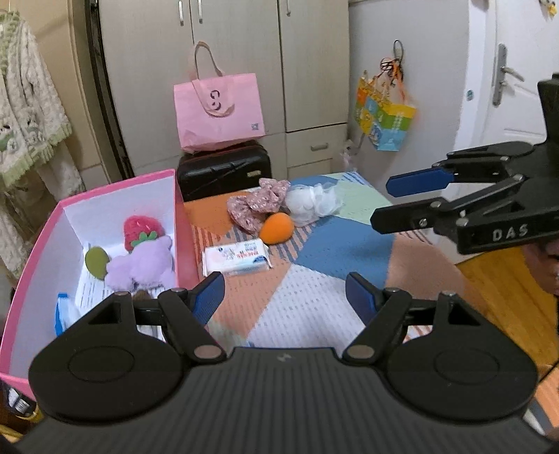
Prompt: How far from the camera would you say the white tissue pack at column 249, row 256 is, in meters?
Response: About 0.326 m

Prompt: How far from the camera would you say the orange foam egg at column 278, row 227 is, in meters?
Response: About 0.356 m

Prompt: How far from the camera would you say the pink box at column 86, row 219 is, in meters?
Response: About 0.320 m

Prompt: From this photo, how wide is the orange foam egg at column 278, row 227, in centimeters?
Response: About 4.9 cm

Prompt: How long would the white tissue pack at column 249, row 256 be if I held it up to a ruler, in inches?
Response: About 3.4 in

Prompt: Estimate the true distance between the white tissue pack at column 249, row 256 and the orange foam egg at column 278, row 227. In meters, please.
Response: About 0.059 m

